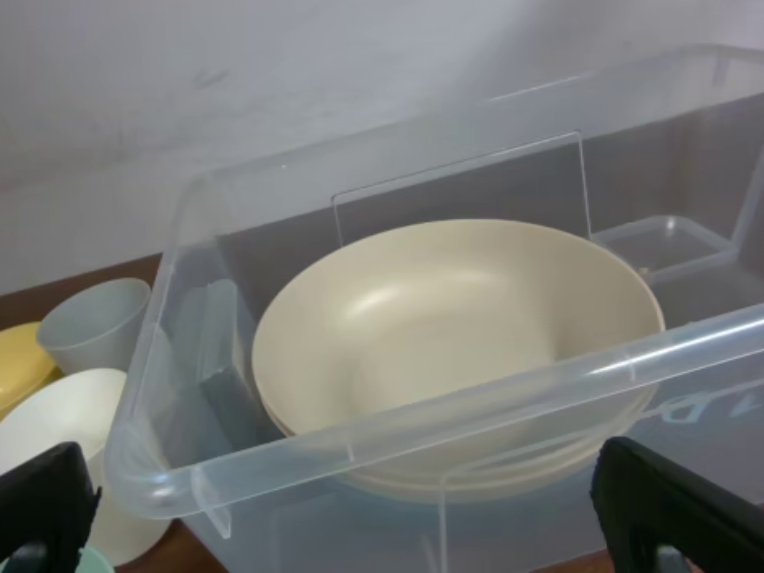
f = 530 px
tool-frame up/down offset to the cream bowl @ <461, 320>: Down by 10 centimetres.
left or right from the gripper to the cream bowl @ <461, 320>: Right.
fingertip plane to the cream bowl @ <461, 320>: 22 centimetres.
